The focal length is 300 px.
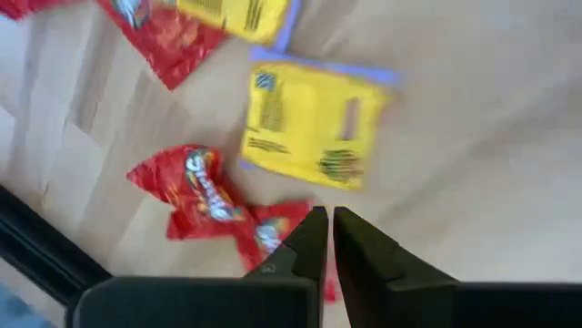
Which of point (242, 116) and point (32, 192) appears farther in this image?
point (32, 192)

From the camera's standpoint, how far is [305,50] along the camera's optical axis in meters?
0.168

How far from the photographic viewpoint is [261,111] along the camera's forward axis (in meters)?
0.182

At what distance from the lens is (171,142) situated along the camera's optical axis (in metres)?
0.223

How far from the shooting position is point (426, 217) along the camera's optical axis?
186 millimetres

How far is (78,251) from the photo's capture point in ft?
1.035

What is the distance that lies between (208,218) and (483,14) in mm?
203

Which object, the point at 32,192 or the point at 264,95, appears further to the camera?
the point at 32,192

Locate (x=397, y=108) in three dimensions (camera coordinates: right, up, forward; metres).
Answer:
(0.059, 0.033, 0.166)

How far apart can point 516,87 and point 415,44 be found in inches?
2.15

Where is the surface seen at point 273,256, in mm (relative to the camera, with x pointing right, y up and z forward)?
(-5, -21, 68)

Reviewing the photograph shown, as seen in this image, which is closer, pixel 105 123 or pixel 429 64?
pixel 429 64

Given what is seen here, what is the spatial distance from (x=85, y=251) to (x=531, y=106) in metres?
0.405

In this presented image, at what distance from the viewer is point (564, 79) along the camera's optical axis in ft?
0.454

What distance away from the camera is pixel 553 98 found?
0.143 metres

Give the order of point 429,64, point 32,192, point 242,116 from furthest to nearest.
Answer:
point 32,192
point 242,116
point 429,64

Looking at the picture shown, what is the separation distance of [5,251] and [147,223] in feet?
0.644

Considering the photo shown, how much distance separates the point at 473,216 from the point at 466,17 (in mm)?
111

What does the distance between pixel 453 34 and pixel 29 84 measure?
1.038ft

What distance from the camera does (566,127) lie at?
0.477ft

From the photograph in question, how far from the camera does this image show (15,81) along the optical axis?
0.247 metres

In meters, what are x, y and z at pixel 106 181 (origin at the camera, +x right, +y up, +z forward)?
(-0.168, -0.013, 0.263)

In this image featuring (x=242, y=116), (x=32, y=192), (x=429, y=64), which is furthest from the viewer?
(x=32, y=192)
